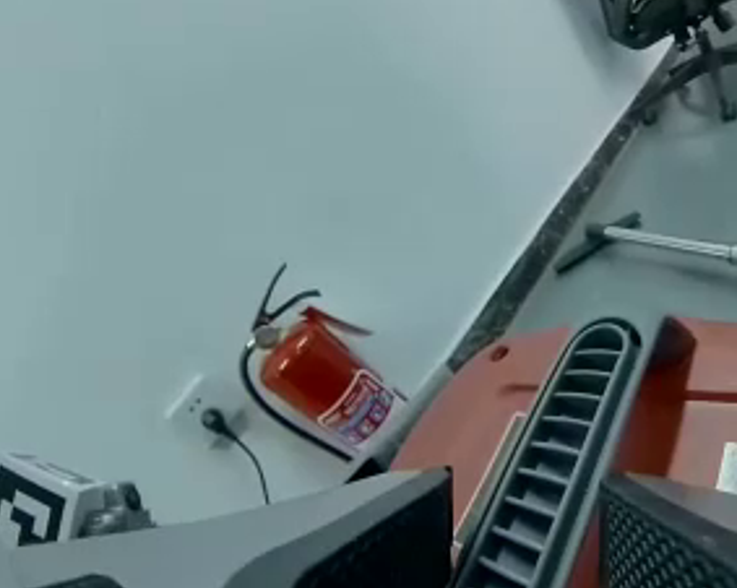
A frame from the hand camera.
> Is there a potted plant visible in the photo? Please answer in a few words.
No, there is not.
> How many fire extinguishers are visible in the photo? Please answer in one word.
One
> Is it more than 70 millimeters from the camera to the handle @ (558, 469)?
yes
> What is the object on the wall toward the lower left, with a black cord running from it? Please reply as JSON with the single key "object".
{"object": "electrical outlet"}
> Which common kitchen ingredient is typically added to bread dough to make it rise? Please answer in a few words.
Yeast
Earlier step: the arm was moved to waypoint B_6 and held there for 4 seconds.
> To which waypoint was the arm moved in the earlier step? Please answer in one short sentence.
The arm was moved to waypoint B_6.
